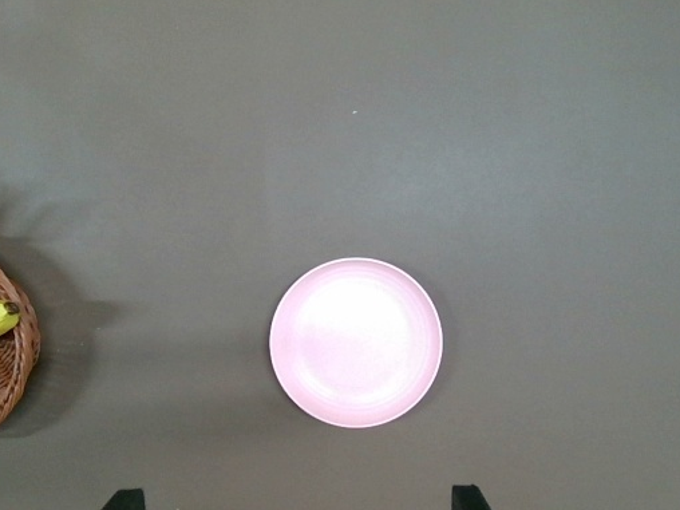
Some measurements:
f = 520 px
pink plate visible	Yes.
